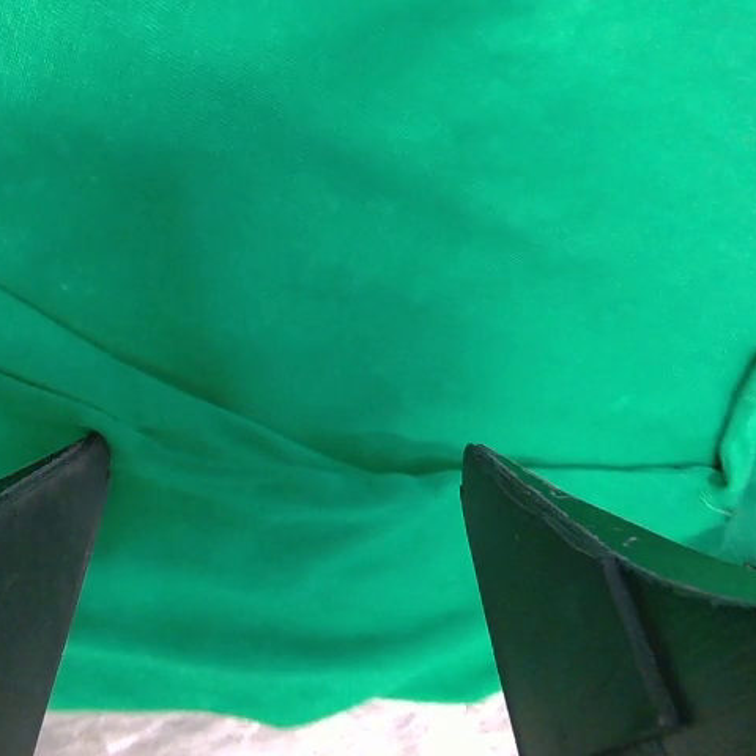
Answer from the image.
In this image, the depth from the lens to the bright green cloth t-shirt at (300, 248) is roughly 6 inches.
